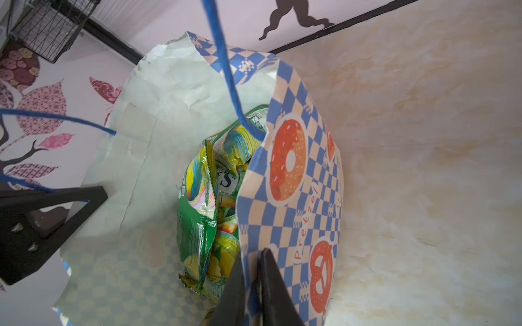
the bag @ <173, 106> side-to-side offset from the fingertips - 0.116 m left.
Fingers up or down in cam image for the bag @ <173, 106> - Up.
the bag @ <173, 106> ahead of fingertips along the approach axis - 0.195 m.
